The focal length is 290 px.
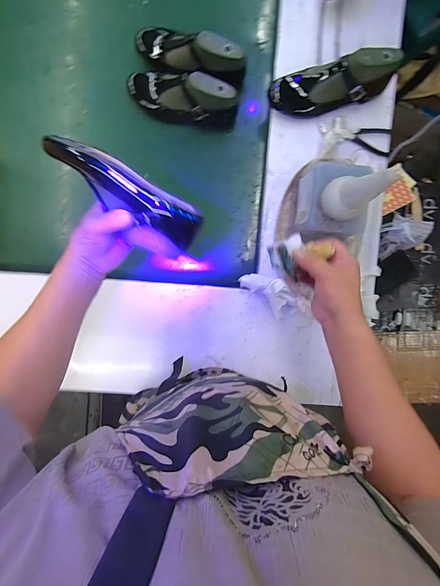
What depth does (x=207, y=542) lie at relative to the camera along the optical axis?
0.170 meters

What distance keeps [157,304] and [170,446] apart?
1.328 ft

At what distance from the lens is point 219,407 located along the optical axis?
0.982ft

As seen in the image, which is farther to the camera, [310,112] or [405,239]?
[405,239]

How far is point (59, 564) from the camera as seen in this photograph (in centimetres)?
16.0

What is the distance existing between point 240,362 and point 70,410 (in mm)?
853

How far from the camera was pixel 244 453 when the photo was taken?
24.2 cm

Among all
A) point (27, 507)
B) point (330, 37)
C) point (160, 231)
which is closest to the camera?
point (27, 507)

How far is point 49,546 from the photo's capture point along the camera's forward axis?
17.0 cm

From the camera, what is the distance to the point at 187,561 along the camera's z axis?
0.158 meters

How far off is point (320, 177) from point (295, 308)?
0.847 feet

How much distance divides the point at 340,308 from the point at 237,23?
66.5 centimetres

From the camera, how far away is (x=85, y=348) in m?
0.627

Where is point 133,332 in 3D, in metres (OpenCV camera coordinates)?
(-0.187, 0.085, 0.631)

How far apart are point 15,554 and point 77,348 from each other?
48.8 cm

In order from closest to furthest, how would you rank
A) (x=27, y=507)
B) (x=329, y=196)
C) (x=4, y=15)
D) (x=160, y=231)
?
1. (x=27, y=507)
2. (x=160, y=231)
3. (x=329, y=196)
4. (x=4, y=15)

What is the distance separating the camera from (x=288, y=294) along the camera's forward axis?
0.607 m

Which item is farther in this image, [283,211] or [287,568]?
[283,211]

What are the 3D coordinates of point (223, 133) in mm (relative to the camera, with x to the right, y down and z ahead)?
(7, -357, 656)

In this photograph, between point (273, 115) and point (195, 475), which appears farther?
point (273, 115)

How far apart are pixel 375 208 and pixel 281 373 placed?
1.307 ft

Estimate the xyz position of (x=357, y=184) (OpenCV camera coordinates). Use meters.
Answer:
(0.199, -0.156, 0.421)

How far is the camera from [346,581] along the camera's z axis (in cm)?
16.5
